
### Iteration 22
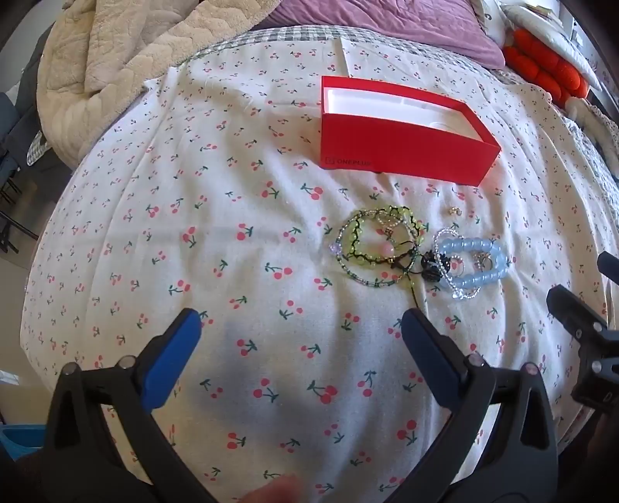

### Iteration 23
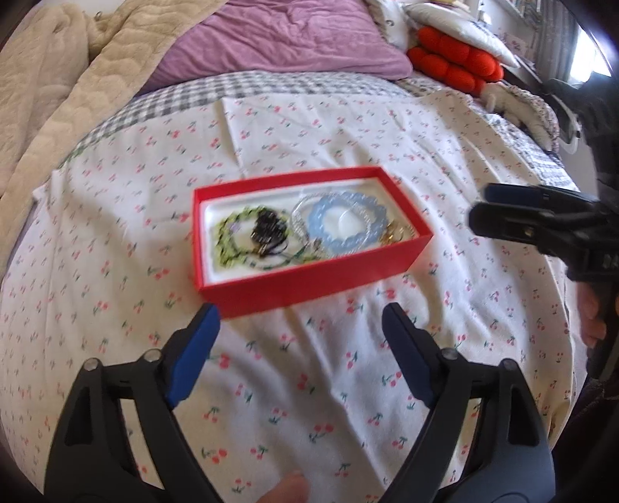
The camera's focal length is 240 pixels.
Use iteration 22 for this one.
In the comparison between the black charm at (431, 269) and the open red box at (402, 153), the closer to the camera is the black charm.
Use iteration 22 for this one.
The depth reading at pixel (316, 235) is 0.175 metres.
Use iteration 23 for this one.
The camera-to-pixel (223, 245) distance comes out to 0.166 metres.
